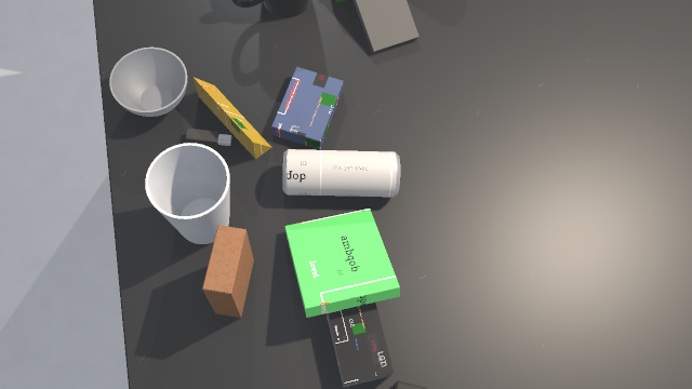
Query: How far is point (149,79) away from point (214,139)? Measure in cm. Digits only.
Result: 12
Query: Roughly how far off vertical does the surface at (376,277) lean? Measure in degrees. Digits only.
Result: 67
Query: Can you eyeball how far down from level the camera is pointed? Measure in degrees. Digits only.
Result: 67
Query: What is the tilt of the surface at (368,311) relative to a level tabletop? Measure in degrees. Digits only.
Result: 0
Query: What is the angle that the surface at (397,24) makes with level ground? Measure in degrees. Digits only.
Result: 23
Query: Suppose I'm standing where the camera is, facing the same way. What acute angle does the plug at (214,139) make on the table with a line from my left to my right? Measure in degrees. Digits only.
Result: 6
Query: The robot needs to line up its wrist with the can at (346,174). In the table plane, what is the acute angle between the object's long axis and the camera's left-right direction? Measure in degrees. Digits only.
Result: 0
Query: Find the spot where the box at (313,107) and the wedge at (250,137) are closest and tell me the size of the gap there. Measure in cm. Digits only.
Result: 1
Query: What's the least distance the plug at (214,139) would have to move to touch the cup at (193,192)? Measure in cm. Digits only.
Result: 6
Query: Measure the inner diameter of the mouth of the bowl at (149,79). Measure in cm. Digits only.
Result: 9
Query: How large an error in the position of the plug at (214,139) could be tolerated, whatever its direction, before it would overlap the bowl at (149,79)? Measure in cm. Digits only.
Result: 3
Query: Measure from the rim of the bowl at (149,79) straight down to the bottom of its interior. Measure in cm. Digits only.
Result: 5
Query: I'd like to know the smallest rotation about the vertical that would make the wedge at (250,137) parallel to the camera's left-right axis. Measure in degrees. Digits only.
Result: 48
